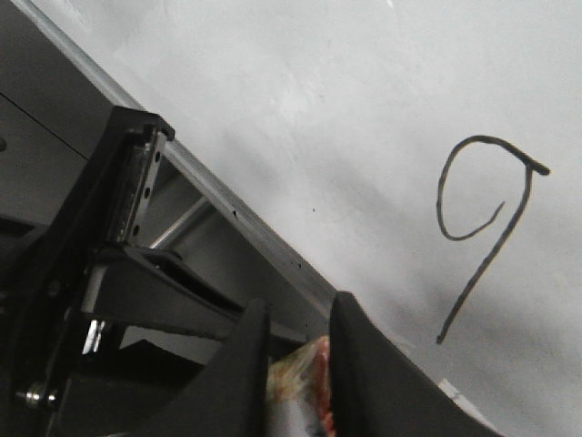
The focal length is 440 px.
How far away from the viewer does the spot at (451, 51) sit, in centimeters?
It's about 17.6 cm away.
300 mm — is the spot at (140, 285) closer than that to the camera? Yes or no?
yes
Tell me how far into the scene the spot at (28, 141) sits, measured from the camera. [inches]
Roughly 38.6 in from the viewpoint.
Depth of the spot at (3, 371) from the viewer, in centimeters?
Depth: 13.7 cm.
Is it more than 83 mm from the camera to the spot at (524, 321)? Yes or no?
yes
